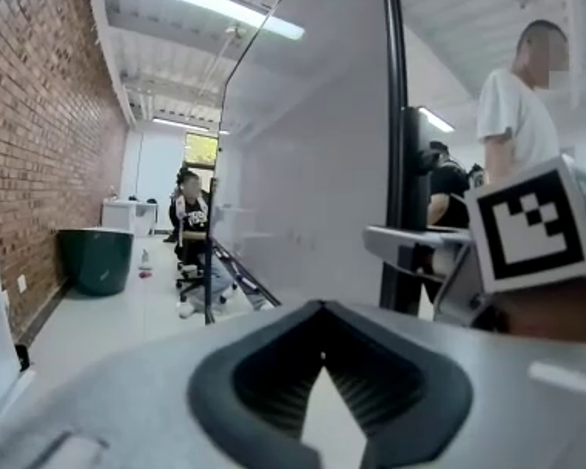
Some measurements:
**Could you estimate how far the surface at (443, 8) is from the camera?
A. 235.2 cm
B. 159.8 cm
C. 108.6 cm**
C

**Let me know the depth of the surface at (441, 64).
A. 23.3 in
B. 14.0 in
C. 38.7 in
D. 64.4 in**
D

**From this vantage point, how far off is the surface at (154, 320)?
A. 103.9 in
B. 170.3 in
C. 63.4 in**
C

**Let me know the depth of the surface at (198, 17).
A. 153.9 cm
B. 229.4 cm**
A

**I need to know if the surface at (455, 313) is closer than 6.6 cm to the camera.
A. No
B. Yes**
A

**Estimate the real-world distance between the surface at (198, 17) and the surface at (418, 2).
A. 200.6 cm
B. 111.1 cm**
A

